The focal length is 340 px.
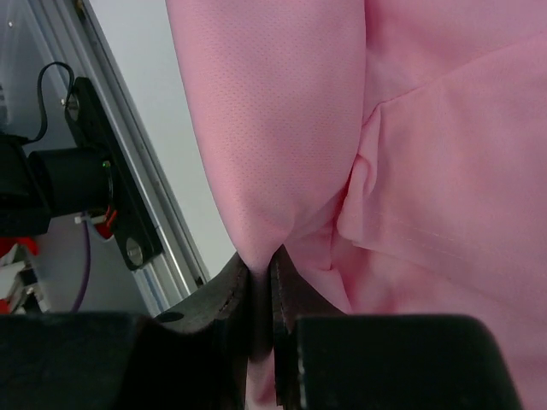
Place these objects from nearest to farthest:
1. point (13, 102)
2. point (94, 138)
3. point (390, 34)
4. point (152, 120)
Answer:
point (390, 34), point (152, 120), point (94, 138), point (13, 102)

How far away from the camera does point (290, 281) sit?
9.9 cm

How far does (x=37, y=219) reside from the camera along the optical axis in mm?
276

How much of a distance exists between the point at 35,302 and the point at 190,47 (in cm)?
81.9

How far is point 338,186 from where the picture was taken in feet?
0.484

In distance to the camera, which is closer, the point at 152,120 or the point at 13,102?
the point at 152,120

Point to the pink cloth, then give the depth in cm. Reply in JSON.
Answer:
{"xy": [410, 127], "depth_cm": 14.9}

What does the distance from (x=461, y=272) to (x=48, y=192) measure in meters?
0.312

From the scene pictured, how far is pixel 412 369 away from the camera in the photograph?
0.100ft

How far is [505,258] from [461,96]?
0.219 feet

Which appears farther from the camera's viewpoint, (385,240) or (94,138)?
(94,138)

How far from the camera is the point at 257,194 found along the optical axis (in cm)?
11.7

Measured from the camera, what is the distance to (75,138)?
375 millimetres

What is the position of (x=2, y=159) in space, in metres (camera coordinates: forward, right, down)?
(0.245, -0.199, -0.035)

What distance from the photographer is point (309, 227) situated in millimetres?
156

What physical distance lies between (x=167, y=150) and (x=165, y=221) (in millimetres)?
70

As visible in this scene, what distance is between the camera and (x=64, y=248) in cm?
51.5

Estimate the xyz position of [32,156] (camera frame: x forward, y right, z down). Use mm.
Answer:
(292, -212, -44)
